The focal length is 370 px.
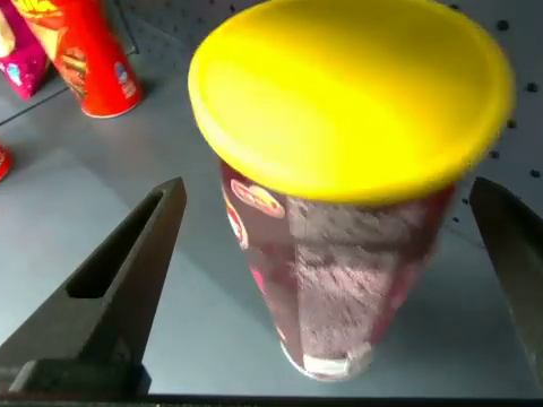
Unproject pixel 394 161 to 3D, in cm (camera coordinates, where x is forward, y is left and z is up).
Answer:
(6.9, -2.3, 0.8)

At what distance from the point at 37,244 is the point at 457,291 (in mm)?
336

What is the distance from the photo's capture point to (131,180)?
36.1 cm

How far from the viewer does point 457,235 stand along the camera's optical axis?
0.923 feet

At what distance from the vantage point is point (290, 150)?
71 millimetres

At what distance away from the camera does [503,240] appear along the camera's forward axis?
0.100 meters

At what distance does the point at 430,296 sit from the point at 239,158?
235 mm

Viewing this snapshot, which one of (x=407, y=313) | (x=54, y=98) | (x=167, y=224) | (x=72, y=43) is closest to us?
(x=167, y=224)

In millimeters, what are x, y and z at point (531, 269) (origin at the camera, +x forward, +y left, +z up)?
(86, -64, -16)

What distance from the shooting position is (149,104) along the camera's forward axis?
42.2cm

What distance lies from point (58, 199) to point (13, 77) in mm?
185

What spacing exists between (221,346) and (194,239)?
0.093 meters

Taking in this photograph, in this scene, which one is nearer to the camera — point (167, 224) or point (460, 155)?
point (460, 155)

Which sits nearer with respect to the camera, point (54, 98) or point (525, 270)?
point (525, 270)

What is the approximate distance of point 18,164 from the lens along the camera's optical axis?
38.5 centimetres

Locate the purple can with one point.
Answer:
(345, 282)

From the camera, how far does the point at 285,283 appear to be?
0.114 meters

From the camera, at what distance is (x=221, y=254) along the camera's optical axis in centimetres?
30.3
